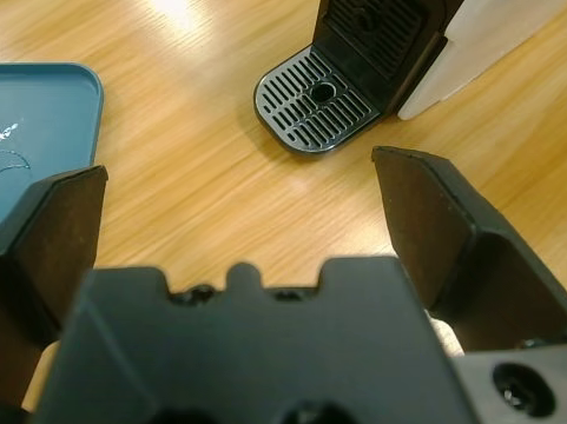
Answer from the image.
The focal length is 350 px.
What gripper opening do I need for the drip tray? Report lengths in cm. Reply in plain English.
I'd say 8.1 centimeters.
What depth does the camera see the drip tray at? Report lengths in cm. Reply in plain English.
I'd estimate 27.3 centimeters.
